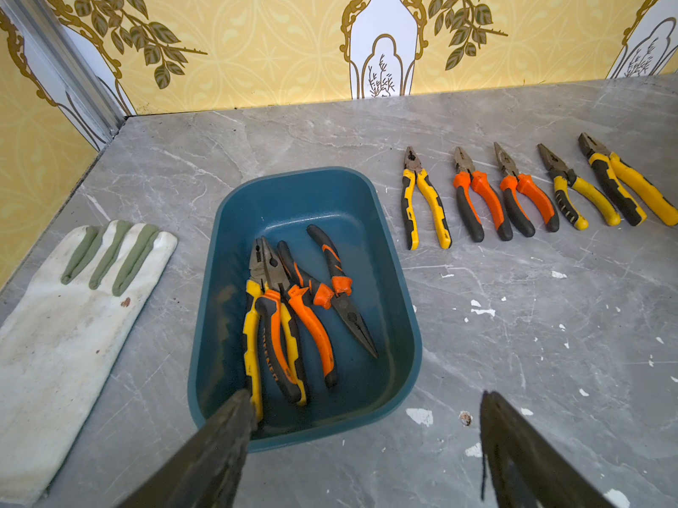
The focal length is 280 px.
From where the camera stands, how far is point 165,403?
263 mm

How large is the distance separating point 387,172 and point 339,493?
1.136 feet

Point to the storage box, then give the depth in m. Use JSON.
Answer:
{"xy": [296, 206], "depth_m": 0.348}

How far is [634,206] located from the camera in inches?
12.18

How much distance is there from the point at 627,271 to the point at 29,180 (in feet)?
2.600

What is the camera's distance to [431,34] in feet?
1.636

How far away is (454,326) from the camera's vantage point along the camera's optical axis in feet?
0.887

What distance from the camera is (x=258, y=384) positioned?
0.815 ft

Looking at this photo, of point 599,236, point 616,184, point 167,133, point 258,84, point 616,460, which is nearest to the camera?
point 616,460

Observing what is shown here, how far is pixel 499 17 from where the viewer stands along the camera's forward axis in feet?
1.572

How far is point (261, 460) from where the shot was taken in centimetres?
23.0

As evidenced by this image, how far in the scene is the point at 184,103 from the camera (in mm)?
580

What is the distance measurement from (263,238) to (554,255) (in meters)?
0.328

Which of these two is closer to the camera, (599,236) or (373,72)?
(599,236)

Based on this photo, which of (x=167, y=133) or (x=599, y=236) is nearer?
(x=599, y=236)

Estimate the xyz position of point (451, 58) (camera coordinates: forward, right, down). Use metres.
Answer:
(0.527, 0.221, -0.358)

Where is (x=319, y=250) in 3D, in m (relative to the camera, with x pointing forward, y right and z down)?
(0.338, -0.021, -0.005)

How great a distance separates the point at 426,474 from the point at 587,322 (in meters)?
0.202
